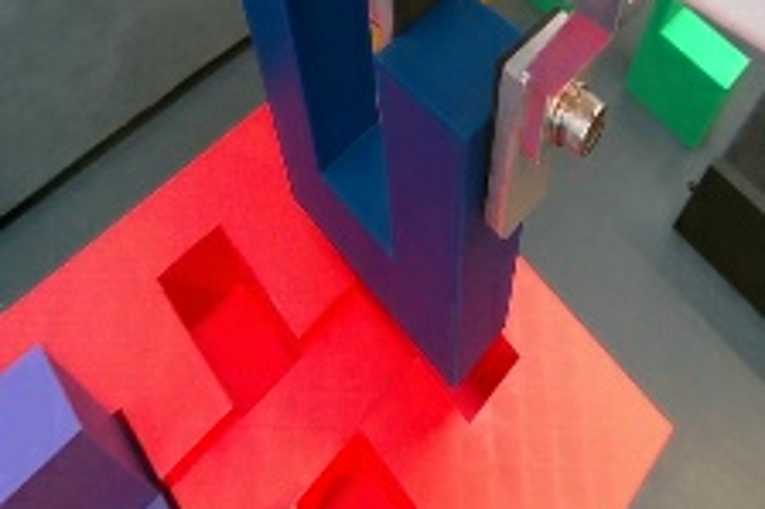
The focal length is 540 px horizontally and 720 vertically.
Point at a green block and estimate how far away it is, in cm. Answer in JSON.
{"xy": [684, 73], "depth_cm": 34.3}
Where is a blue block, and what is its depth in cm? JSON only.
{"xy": [70, 479], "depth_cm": 16.9}
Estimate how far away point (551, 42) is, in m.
0.11
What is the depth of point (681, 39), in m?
0.34
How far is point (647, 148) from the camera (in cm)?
36.2
